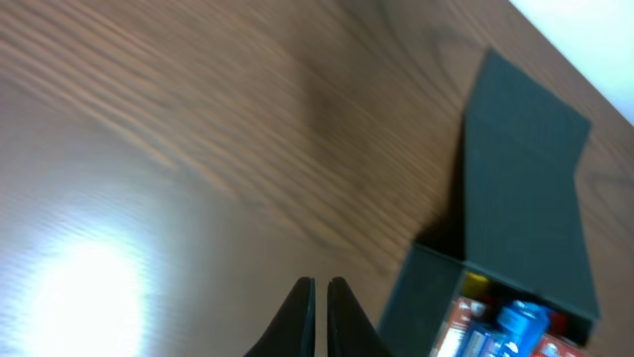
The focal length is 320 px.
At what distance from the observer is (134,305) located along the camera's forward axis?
27.4cm

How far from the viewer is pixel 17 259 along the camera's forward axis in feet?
0.81

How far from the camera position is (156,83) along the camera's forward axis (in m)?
0.27

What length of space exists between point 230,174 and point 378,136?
0.503ft

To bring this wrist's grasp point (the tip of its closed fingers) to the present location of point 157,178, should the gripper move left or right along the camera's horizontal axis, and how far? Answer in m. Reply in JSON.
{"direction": "left", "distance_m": 0.137}

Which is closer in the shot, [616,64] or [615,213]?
[616,64]

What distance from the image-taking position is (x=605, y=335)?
473 millimetres

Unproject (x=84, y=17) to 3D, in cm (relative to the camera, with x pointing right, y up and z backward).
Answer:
(-18.3, 12.6, -24.7)

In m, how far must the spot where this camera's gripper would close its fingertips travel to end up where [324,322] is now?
0.26

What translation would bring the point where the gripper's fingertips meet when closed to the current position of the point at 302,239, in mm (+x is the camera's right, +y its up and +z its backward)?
(-16, -25, -221)

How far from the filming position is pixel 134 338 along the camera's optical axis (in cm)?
27.6

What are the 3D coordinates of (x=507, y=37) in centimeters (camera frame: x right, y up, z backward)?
(22.2, 16.7, -37.6)

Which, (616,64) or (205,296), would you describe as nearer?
(205,296)

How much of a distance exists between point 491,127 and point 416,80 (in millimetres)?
111

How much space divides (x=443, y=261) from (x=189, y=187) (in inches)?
9.51

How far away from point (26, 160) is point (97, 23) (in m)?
0.12

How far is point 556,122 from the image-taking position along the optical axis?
41.0 cm

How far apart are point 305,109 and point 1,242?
26.3 cm

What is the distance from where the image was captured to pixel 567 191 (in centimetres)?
40.6

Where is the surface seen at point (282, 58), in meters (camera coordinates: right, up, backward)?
(-0.034, 0.112, -0.297)

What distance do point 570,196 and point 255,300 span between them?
406 mm

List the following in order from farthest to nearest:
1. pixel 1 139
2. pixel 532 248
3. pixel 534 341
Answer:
pixel 532 248, pixel 534 341, pixel 1 139

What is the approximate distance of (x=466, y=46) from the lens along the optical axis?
35.8 cm

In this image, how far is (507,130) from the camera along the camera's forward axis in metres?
0.38

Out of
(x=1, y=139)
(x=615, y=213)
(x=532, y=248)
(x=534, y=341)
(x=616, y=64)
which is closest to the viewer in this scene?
(x=1, y=139)

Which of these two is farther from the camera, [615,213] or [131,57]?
[615,213]

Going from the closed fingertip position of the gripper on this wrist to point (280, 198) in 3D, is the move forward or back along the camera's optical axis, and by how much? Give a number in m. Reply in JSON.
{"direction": "forward", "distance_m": 0.211}
